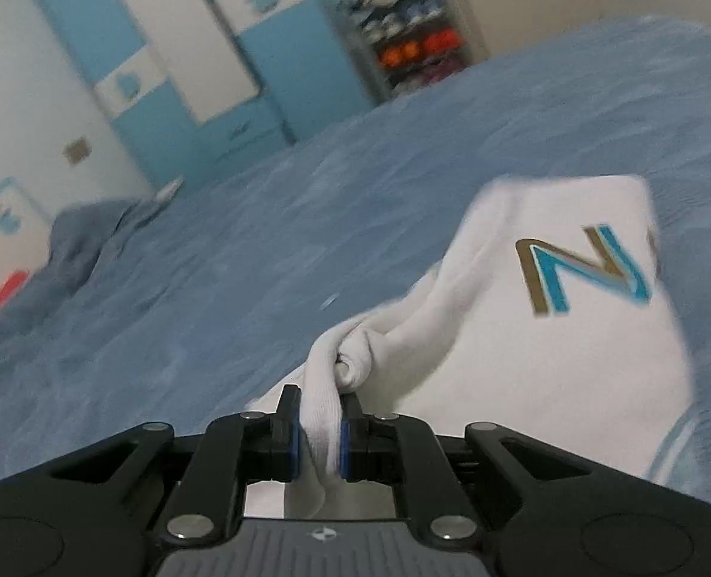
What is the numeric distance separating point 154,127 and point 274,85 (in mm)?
627

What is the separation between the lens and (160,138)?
6.317 feet

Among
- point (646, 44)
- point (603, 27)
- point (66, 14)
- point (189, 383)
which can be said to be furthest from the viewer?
point (66, 14)

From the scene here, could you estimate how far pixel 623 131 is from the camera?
43.7 centimetres

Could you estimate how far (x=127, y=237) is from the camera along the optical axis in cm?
102.6

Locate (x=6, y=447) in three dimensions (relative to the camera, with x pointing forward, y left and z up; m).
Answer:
(0.524, 0.557, -0.255)

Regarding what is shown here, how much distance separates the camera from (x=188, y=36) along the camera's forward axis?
5.349 feet

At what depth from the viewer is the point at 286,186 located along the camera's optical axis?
0.853 meters

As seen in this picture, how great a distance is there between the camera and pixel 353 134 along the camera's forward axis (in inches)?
36.78

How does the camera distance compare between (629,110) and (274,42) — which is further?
(274,42)

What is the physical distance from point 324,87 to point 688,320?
1838 millimetres

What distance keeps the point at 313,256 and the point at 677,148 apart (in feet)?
1.487

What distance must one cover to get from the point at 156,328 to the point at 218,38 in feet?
5.102

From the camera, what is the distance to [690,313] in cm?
22.7

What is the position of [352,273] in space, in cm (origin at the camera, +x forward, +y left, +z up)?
(49.0, 0.4, 1.6)

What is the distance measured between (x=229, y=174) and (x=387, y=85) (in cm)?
89.7

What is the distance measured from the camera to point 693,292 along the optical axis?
0.773 feet

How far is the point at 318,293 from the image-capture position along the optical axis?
1.603 feet

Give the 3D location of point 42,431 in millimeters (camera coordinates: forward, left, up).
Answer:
(518, 456, -210)

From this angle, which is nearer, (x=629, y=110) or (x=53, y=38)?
(x=629, y=110)

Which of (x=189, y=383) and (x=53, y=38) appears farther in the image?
(x=53, y=38)

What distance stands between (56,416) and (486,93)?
903mm

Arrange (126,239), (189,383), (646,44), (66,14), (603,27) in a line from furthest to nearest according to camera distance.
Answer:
(66,14)
(126,239)
(603,27)
(646,44)
(189,383)
